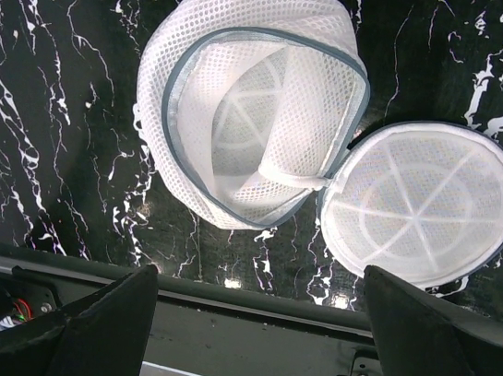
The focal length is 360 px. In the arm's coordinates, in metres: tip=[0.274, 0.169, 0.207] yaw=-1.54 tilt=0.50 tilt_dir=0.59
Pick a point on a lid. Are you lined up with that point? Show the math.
Lid: at (423, 202)
Spot straight below the gripper: (317, 160)
Gap right in the image: about 0.089 m
Gap up in the image: about -0.033 m
Image right, in the arm's axes = (cos(yaw), sin(yaw)) = (cos(-1.54), sin(-1.54)) = (0.031, -1.000)
Image up, in the arm's axes = (-sin(yaw), cos(yaw)) = (1.000, 0.031)
Move = gap right * image right + gap up * image up = 0.089 * (0.031, -1.000) + (-0.033) * (1.000, 0.031) = (-0.030, -0.090) m
New position = tip + move = (0.274, 0.169) + (-0.030, -0.090) = (0.244, 0.079) m
Length of the move = sqrt((-0.030)^2 + (-0.090)^2) = 0.095 m
Lined up (within 0.02 m)? 0.095 >= 0.02, so no
